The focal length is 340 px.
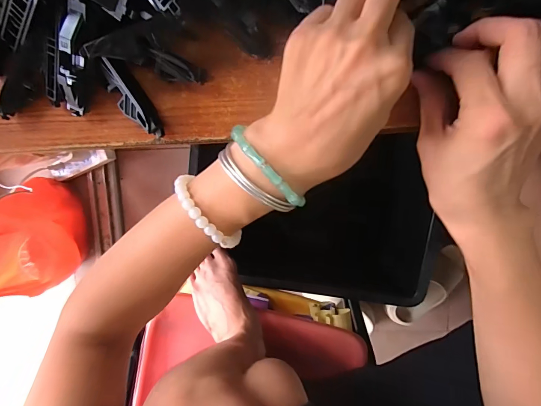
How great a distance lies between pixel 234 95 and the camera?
0.258m

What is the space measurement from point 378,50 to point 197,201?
132 mm

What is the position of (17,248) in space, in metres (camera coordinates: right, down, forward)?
(-0.586, 0.105, 0.742)

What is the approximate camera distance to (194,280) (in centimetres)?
49.9

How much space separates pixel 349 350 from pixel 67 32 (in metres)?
0.500

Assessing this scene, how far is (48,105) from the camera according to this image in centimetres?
25.6

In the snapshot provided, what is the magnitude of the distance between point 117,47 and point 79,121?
0.073 m

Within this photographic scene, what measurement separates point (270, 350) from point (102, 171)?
2.046 feet

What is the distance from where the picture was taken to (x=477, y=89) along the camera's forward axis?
19.9 centimetres

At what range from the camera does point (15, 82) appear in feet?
0.793

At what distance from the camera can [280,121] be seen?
20.1 cm

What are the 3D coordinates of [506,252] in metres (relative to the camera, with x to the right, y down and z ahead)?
(0.151, 0.032, 0.230)

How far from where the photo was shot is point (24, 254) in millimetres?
765

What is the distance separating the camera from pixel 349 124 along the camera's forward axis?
18.8 cm

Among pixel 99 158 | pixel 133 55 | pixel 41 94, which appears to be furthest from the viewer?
pixel 99 158

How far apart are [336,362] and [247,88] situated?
418 millimetres

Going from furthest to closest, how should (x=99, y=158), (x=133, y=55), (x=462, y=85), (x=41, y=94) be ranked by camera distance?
(x=99, y=158)
(x=41, y=94)
(x=133, y=55)
(x=462, y=85)

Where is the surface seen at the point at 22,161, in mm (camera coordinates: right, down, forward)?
(-574, -95, 741)

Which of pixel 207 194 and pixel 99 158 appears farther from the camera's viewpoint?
pixel 99 158

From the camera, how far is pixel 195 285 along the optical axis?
49.3 cm

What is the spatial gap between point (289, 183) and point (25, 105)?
219 mm

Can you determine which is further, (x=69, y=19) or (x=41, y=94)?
(x=41, y=94)

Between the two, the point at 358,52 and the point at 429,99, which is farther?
the point at 429,99
